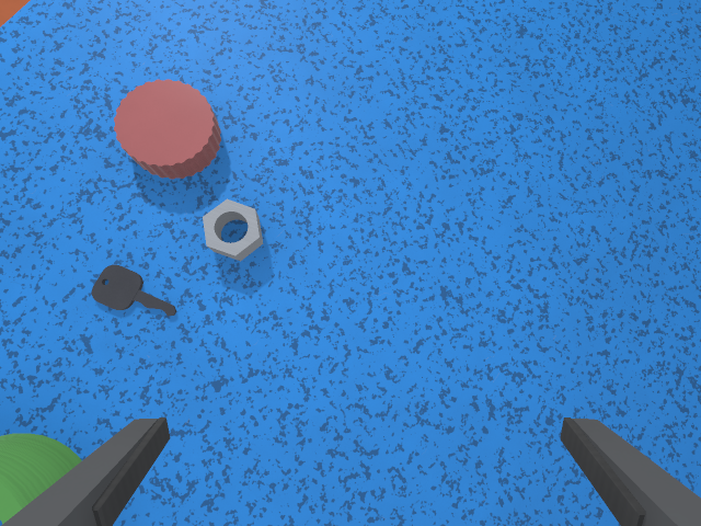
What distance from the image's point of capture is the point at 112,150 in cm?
24.3

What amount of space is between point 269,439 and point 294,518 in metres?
0.046

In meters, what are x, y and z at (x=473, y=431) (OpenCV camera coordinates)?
(0.079, 0.108, 0.233)

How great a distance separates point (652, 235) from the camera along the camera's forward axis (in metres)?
0.273

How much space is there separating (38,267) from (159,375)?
10.1 centimetres

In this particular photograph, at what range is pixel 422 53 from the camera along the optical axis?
11.12 inches

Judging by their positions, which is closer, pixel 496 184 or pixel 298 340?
pixel 298 340

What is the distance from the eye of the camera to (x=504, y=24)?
0.969 ft

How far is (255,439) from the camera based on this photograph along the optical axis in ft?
0.719

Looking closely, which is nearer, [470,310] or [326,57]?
[470,310]

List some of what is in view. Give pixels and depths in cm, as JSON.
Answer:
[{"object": "nut", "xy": [229, 215], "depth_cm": 23.2}, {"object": "key", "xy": [125, 290], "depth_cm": 22.4}, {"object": "cap", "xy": [168, 128], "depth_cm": 23.0}]

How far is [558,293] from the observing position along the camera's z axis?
10.10 inches

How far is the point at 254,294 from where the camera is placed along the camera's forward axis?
23.5cm

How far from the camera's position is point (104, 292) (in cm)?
22.3

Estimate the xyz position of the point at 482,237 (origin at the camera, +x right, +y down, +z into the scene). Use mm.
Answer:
(94, -18, 259)

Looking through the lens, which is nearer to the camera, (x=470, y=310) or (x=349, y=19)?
(x=470, y=310)

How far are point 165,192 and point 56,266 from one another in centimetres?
7.9

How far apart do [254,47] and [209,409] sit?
0.828 feet
